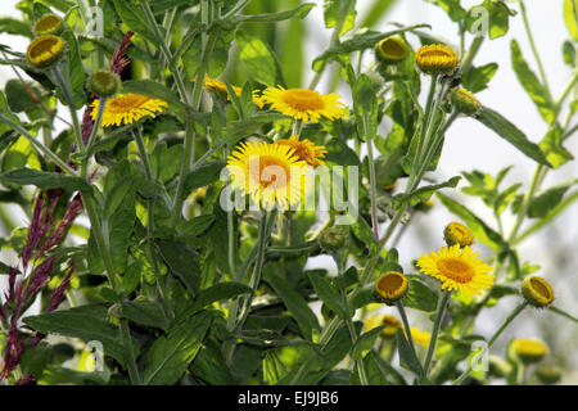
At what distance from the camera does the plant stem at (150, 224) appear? 14.4 inches
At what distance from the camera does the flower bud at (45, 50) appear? 13.0 inches
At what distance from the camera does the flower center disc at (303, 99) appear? 14.4 inches
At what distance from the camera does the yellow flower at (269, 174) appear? 13.3 inches
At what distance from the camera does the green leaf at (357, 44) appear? 15.4 inches
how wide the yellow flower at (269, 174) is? 1.0 inches
